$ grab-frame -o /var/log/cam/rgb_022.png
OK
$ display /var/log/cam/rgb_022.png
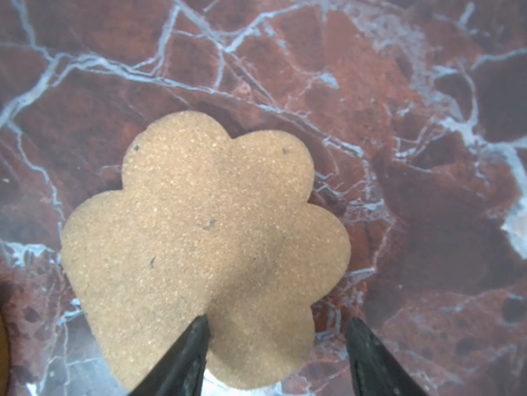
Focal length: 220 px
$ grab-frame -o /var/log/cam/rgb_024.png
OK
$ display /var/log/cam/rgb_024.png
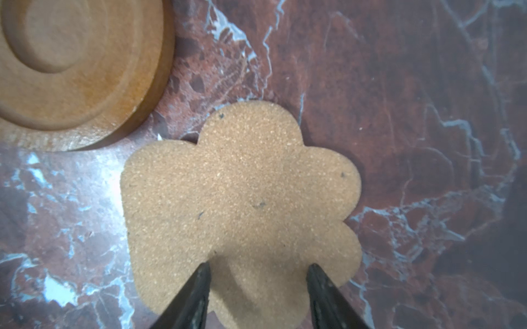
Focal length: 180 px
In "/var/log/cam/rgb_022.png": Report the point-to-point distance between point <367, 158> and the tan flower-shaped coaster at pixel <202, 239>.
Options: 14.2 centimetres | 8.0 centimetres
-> 8.0 centimetres
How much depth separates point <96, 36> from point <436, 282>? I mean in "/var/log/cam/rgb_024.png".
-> 2.4 centimetres
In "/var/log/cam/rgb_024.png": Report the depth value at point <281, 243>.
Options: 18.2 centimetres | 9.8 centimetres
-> 9.8 centimetres
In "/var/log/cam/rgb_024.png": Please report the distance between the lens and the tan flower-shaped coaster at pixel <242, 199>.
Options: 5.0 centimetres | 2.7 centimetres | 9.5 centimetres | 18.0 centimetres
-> 9.5 centimetres
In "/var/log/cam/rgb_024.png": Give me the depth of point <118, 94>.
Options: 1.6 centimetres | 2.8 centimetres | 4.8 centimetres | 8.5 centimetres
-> 8.5 centimetres
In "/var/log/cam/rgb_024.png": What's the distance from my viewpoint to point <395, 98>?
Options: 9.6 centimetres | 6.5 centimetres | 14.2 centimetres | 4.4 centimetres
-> 9.6 centimetres
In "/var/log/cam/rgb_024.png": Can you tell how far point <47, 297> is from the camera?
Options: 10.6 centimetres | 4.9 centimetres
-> 10.6 centimetres
